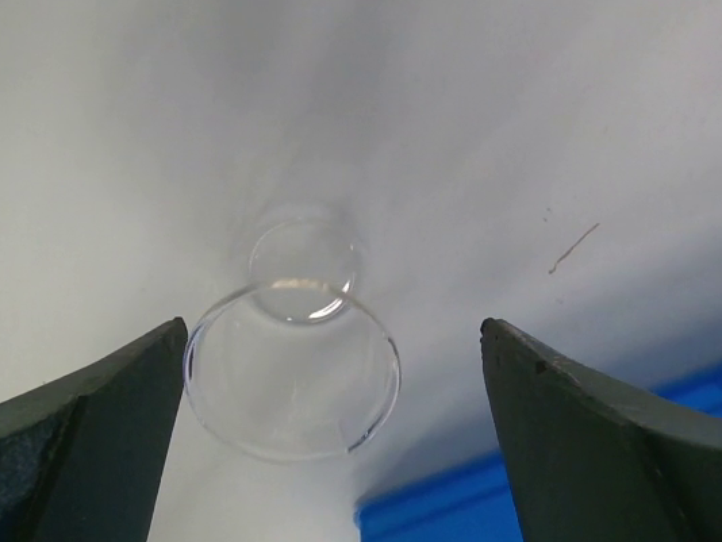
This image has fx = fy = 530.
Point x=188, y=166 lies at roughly 185 mm from the camera.
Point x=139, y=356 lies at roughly 114 mm from the camera.
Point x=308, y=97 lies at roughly 179 mm from the camera.
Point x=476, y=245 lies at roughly 202 mm from the camera.
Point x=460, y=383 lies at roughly 226 mm from the camera.
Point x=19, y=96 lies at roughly 173 mm from the camera.
